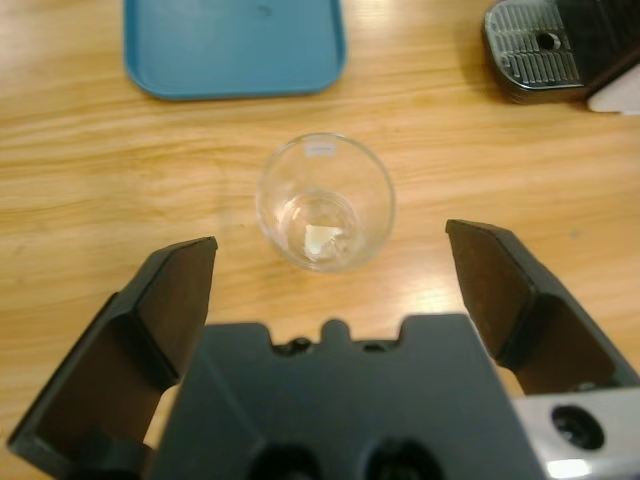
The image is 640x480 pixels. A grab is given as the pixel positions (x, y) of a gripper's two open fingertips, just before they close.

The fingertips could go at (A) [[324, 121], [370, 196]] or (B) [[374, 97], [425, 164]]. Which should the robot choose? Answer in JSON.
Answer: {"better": "A", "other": "misses"}

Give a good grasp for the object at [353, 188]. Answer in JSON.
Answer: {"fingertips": [[326, 200], [336, 118]]}

